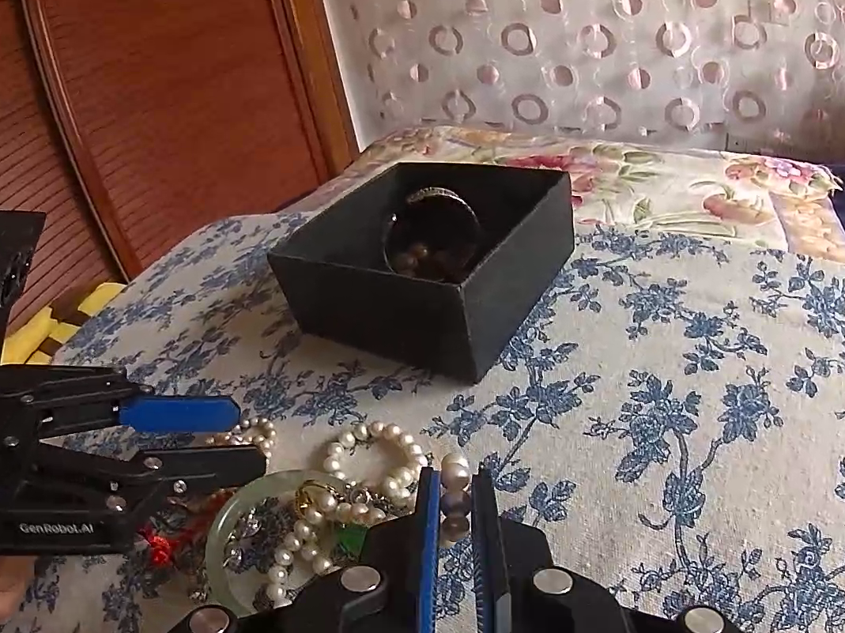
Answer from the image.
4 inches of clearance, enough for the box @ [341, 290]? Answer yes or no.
No
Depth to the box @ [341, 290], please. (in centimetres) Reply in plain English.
The box @ [341, 290] has a depth from the camera of 23.1 centimetres.
